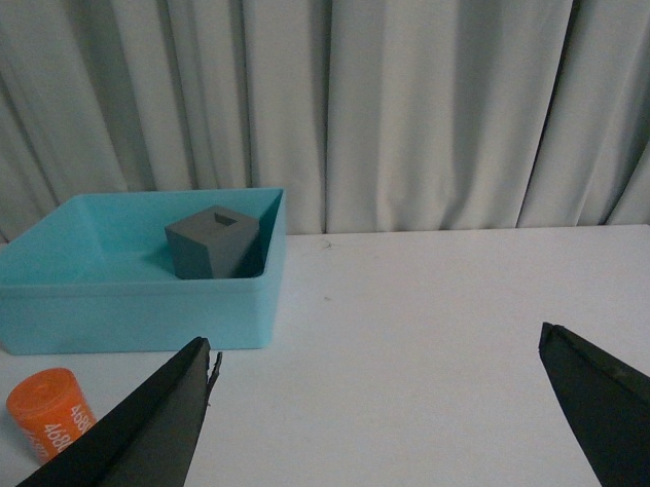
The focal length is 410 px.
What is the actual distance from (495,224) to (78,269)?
65.9 centimetres

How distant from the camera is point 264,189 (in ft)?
1.998

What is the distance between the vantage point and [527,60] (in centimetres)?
53.4

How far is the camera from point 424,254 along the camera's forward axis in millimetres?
634

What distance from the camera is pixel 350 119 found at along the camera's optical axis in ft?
1.893

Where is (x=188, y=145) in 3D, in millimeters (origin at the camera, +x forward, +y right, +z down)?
(621, -206, -149)

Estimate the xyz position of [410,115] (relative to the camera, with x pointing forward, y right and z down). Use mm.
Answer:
(591, 124, -185)

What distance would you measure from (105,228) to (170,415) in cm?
64.3

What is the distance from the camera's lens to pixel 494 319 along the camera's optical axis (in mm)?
500

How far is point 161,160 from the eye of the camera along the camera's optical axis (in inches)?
24.09

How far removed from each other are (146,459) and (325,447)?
322mm

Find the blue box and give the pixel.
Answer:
[131, 299]

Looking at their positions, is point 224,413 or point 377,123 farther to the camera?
point 377,123

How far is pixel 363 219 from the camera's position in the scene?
68.5cm

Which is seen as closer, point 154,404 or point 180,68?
point 154,404

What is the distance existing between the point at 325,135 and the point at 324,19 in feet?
0.504

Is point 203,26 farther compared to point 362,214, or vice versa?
point 362,214

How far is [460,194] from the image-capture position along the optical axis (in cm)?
66.3
